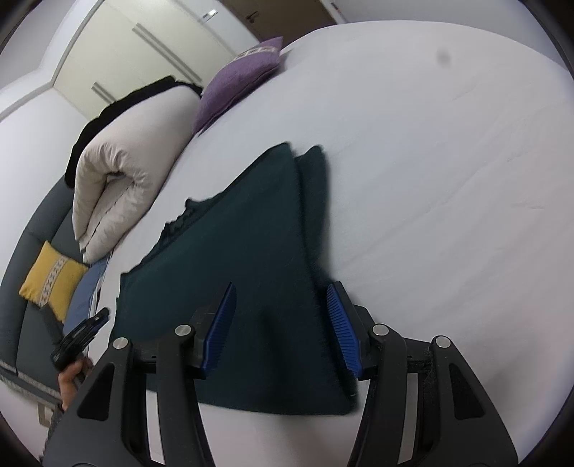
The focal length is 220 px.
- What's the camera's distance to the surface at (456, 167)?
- 5 in
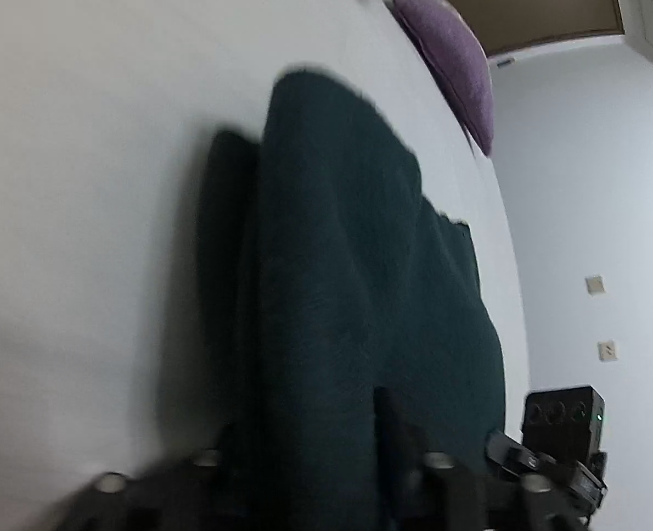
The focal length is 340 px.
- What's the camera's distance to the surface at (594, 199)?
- 55 in
